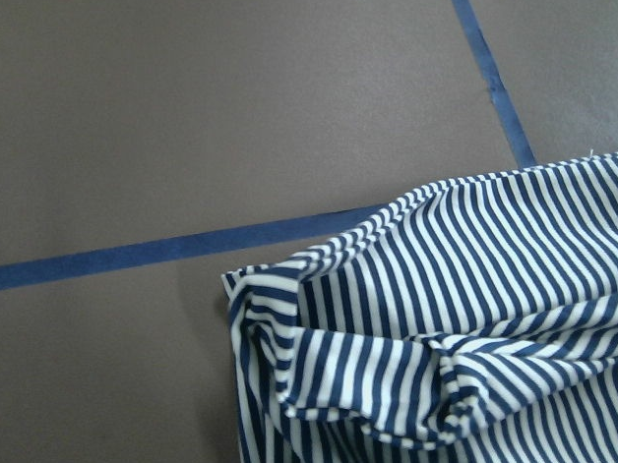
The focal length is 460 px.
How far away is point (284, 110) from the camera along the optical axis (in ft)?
0.709

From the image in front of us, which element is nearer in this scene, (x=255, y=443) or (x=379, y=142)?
(x=255, y=443)

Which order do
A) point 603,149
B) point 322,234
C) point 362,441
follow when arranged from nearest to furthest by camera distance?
point 362,441
point 322,234
point 603,149

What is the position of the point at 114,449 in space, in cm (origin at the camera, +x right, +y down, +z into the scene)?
(-7.0, 7.9, 16.5)

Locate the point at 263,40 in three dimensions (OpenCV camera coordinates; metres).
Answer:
(-0.023, -0.095, 0.228)

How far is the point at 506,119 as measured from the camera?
0.224 metres

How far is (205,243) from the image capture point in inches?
7.56

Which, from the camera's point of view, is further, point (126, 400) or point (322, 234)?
point (322, 234)

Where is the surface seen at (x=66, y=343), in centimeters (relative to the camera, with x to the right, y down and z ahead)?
(-9.3, 4.3, 17.5)

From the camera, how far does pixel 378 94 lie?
22.3cm

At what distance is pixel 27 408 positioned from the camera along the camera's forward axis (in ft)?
0.547

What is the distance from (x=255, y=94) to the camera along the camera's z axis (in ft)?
0.714

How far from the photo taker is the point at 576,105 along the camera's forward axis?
230 mm

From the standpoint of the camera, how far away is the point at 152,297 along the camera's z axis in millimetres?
183

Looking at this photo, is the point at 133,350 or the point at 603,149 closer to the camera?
the point at 133,350

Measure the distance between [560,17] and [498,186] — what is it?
0.119m

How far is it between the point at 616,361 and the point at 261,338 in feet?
0.459

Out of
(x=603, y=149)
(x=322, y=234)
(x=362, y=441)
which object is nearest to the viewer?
(x=362, y=441)

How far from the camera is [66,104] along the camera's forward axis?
0.684 ft

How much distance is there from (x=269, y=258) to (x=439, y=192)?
0.261 feet

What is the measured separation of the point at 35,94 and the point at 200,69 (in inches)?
2.96

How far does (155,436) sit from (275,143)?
0.130 metres

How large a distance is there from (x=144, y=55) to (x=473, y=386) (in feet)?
0.670
